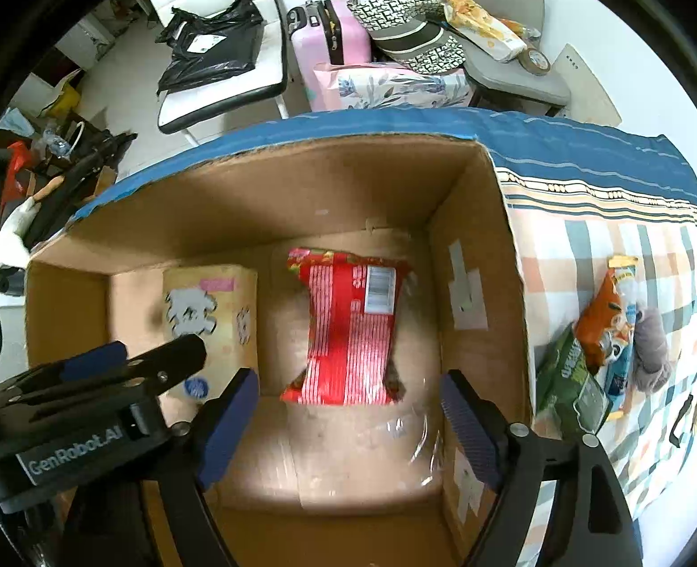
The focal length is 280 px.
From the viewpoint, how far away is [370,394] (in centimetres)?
16.3

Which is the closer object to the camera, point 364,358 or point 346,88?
point 364,358

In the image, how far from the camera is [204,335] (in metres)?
0.158

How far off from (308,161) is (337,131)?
0.138 meters

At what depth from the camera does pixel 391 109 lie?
22.9cm

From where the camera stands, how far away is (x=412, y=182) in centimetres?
13.8

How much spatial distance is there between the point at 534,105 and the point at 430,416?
48.58 inches

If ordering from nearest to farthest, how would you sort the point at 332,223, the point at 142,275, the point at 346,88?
the point at 332,223 < the point at 142,275 < the point at 346,88

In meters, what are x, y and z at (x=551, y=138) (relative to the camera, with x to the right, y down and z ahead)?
(0.223, -0.164, 0.210)

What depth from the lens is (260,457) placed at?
0.188 meters

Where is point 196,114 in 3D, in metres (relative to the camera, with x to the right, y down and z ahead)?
(-0.453, -0.515, 0.622)

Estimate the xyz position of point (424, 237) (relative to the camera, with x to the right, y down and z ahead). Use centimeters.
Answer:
(5.8, -3.5, 20.3)

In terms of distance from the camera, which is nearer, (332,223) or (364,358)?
(364,358)

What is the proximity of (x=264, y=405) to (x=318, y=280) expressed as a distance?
11.0cm

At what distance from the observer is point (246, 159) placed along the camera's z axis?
0.104 meters

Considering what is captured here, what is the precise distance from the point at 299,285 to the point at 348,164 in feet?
0.353

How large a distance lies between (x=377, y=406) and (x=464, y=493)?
0.094 m

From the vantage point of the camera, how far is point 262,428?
19.1 cm

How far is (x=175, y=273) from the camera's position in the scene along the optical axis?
0.542 feet

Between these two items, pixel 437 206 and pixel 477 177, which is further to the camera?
pixel 437 206

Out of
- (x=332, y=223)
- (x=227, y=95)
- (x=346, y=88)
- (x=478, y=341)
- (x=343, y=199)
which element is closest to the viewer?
(x=478, y=341)

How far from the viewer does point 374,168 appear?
123 millimetres

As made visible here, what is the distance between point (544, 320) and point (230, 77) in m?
0.930
